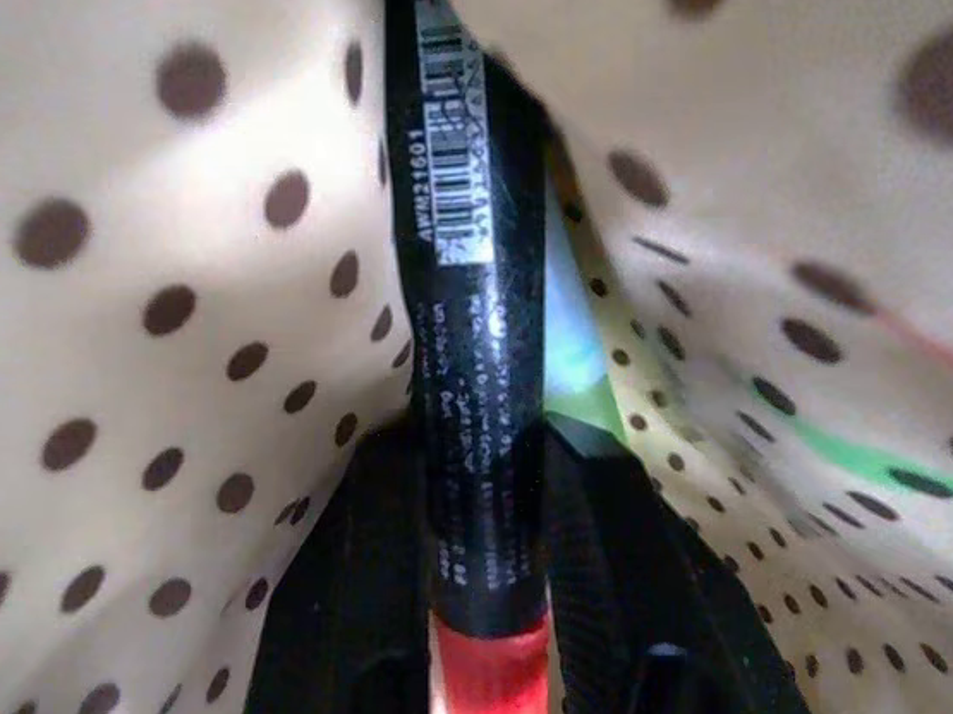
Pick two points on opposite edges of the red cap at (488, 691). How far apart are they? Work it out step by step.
True size: about 1.8 cm
Endpoints: (444, 692), (546, 690)
Size in pixels = sqrt((546 - 444)^2 + (692 - 690)^2) = 102 px
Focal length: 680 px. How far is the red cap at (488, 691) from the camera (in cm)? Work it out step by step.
Distance from the camera = focal length * true size / size in pixels = 680 * 1.8 / 102 = 12.0 cm
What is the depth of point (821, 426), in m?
0.075
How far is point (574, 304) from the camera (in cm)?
9.4
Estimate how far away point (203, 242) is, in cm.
5.5
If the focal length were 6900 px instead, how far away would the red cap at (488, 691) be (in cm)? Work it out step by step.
Distance from the camera = focal length * true size / size in pixels = 6900 * 1.8 / 102 = 121.8 cm
